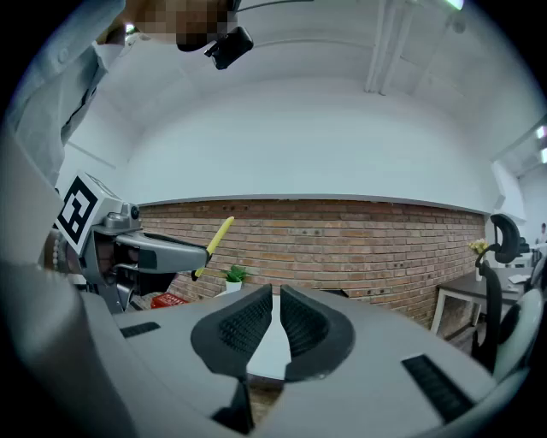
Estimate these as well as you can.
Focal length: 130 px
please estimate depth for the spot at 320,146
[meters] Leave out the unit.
0.850
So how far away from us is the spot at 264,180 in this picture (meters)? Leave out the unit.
0.861
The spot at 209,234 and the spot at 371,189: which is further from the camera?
spot at 209,234
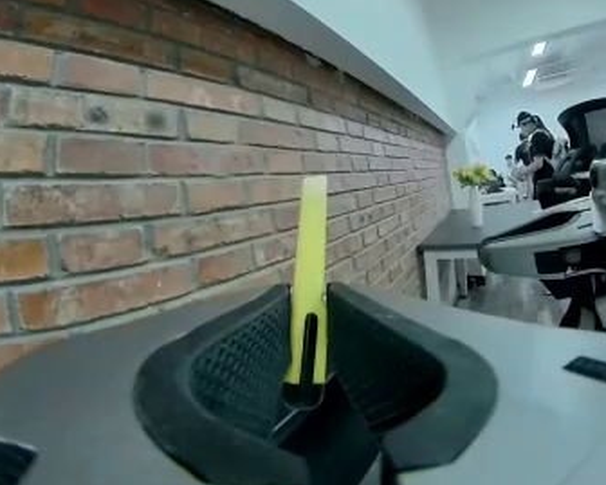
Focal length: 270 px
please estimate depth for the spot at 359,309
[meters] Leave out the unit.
0.097
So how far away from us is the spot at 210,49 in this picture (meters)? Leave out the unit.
0.404
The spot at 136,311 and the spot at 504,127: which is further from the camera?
spot at 504,127
